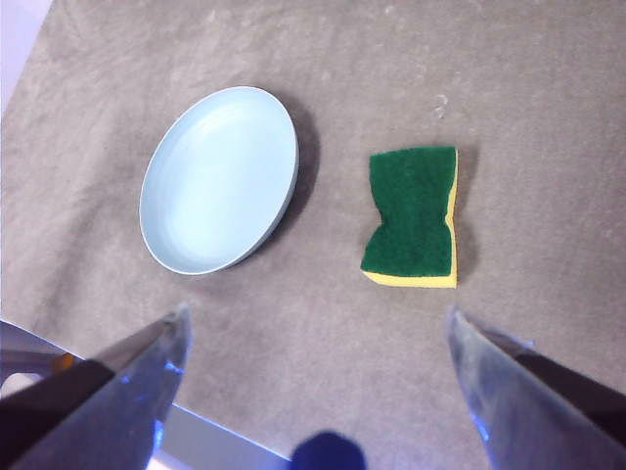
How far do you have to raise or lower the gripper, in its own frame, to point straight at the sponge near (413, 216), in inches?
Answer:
You'd move 1.3 inches down.
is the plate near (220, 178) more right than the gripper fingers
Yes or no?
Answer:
No
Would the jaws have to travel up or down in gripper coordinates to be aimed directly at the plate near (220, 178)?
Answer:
Move down.
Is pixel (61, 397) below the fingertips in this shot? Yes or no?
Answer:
Yes.
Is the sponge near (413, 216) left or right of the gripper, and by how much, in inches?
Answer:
Looks like 2.7 inches right.
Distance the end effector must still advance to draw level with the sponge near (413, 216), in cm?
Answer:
Approximately 18.7 centimeters.
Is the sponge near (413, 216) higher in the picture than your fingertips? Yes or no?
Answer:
Yes.
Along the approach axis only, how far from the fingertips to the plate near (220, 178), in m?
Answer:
Roughly 0.342 meters ahead of the tips.
